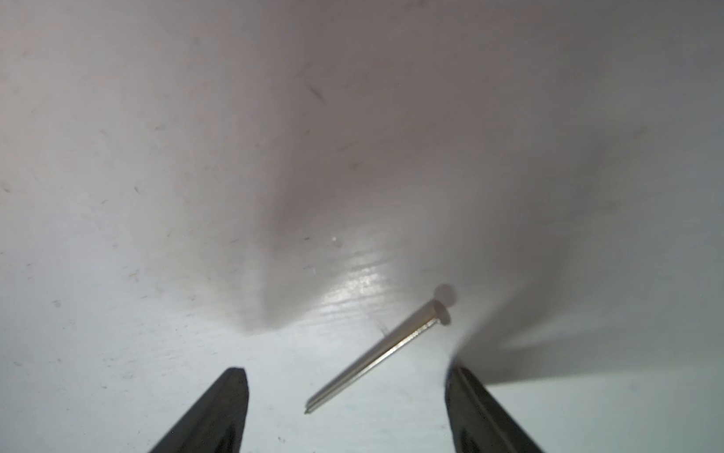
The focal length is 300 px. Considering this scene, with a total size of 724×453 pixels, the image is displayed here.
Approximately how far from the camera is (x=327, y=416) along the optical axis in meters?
0.121

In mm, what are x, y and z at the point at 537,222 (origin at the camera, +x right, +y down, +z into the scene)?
(42, -1, 74)

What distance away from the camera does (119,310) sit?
11.4 cm

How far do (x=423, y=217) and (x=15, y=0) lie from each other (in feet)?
0.384

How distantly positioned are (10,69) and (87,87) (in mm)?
25

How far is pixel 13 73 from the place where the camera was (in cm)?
7.7

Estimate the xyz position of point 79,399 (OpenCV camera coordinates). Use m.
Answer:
(-0.150, 0.085, 0.152)

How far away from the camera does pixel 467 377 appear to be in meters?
0.092

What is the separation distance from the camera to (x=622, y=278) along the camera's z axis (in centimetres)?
7.7

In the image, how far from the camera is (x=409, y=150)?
0.071 metres

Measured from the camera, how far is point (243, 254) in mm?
93

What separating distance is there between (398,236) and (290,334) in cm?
5.4

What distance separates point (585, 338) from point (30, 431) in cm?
30.3

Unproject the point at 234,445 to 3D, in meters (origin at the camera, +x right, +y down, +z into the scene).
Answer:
(-0.038, 0.060, 0.088)

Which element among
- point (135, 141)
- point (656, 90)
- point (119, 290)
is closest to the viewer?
point (656, 90)

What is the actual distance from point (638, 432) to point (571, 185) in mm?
81

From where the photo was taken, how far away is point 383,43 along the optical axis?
0.062m

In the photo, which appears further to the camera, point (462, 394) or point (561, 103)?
point (462, 394)

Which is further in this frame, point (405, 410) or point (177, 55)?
point (405, 410)

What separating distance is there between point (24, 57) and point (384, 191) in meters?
0.105

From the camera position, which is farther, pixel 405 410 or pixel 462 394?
pixel 405 410

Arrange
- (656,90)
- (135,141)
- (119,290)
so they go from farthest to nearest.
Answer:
(119,290)
(135,141)
(656,90)

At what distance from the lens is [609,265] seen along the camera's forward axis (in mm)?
76
